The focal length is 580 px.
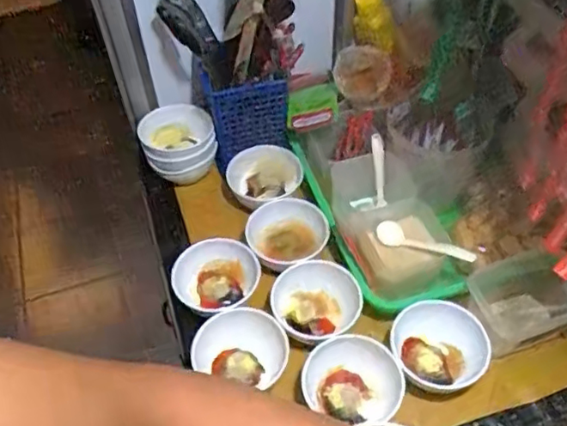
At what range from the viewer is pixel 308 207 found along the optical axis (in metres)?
0.69

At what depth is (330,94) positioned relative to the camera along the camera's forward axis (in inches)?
28.98

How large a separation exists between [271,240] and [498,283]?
0.26 metres

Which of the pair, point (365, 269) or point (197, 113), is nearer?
point (365, 269)

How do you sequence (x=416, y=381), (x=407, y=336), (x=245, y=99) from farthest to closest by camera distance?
1. (x=245, y=99)
2. (x=407, y=336)
3. (x=416, y=381)

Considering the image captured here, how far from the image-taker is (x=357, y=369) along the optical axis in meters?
0.58

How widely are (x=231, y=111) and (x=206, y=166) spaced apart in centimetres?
8.2

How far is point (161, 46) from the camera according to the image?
742 millimetres

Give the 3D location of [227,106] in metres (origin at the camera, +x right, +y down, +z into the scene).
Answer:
(-0.069, -0.131, 0.707)

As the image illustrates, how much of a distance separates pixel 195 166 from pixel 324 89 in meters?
0.19

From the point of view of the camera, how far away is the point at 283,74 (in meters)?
0.69

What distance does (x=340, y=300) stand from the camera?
646 millimetres

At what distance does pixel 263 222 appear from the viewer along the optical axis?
677 mm

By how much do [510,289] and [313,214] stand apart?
24.0 centimetres

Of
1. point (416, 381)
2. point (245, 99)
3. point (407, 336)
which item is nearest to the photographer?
point (416, 381)

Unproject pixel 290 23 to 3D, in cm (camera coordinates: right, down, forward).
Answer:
(0.9, -23.0, 70.3)

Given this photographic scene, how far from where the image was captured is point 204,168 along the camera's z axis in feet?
2.47

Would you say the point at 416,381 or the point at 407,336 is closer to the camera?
the point at 416,381

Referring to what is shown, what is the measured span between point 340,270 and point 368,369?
0.368 feet

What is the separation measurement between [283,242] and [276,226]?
30 mm

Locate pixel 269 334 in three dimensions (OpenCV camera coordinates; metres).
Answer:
(-0.015, 0.125, 0.596)

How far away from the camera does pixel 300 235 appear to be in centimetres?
71.0
